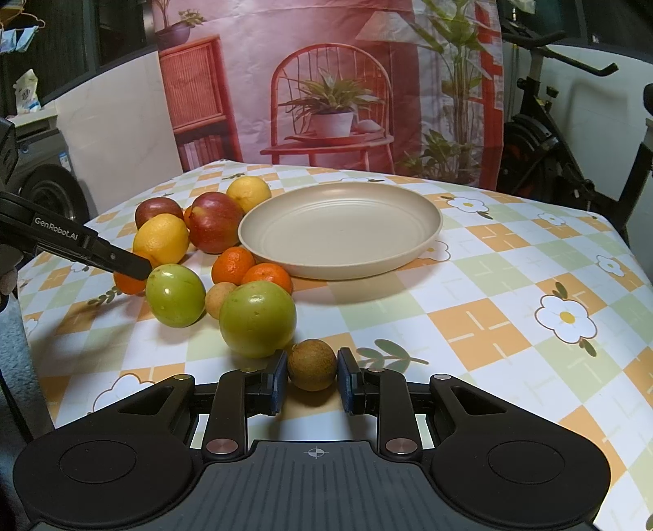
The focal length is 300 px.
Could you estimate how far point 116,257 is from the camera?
0.200 metres

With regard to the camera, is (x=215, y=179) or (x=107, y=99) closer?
(x=215, y=179)

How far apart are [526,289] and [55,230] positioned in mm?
346

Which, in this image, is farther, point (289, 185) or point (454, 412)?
point (289, 185)

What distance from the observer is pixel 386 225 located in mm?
306

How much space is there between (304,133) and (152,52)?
790mm

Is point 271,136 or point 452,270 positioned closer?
point 452,270

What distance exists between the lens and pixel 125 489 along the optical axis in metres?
0.038

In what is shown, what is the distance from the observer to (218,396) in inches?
3.16

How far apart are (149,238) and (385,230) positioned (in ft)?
0.767

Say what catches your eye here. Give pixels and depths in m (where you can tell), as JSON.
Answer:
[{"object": "small brown fruit", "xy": [312, 364], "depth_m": 0.131}, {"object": "empty plate", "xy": [425, 240]}]

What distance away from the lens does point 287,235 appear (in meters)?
0.310

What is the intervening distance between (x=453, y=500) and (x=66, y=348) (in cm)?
30.2

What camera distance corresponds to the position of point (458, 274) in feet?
0.763

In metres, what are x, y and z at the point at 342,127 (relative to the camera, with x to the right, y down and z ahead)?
(0.101, -0.528, 0.923)

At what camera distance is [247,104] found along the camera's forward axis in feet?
2.732

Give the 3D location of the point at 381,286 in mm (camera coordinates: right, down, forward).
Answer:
(53, 0, 232)

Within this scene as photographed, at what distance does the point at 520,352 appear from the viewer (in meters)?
0.157
